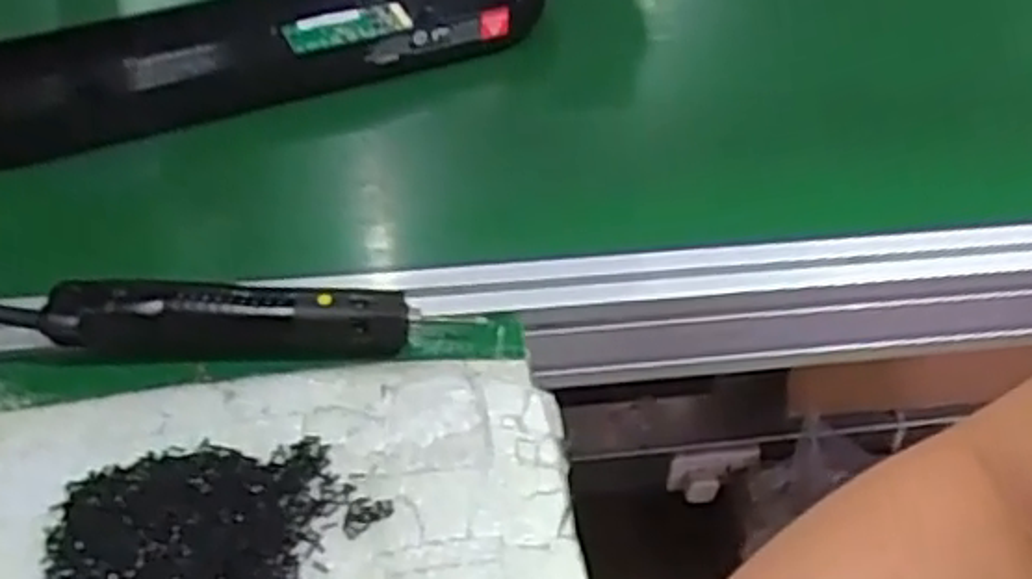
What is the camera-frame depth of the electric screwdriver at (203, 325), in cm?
58.2
